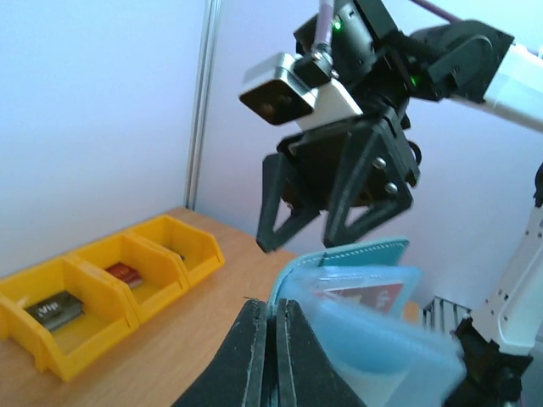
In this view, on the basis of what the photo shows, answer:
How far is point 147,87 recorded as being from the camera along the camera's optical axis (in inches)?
29.59

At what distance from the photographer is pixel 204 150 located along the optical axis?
0.966 m

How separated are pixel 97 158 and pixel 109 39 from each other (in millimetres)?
237

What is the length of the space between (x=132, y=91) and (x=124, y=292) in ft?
1.447

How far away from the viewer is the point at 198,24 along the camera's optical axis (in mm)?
821

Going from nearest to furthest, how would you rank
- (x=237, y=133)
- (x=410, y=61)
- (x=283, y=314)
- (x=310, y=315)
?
(x=283, y=314), (x=310, y=315), (x=410, y=61), (x=237, y=133)

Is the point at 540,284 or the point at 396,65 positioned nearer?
the point at 396,65

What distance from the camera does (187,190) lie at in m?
1.012

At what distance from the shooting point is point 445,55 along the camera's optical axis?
0.263m

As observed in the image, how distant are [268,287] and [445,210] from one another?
427 millimetres

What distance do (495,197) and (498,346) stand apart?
14.44 inches

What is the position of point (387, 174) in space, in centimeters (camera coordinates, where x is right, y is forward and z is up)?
(7.7, 21.7, 1.7)

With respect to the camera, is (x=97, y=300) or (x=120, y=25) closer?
(x=97, y=300)

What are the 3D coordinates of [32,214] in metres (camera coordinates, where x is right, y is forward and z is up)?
(-0.439, 0.611, -0.026)

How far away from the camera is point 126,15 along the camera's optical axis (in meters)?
0.645

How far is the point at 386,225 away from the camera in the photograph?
0.797 m

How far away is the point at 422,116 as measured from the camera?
0.703m

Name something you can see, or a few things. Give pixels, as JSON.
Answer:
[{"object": "card holder", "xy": [373, 305]}]
